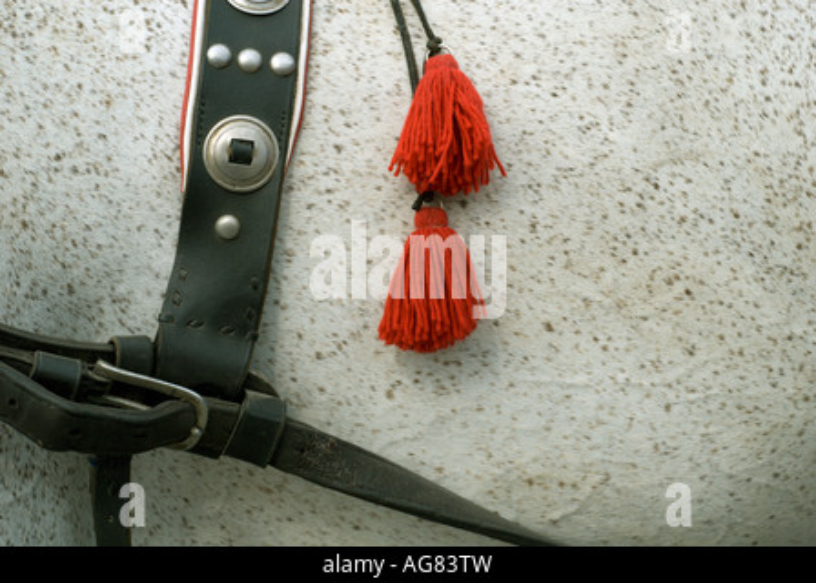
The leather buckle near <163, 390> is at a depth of 682 mm.
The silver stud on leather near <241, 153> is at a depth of 685 mm.
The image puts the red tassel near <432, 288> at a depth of 690 mm.
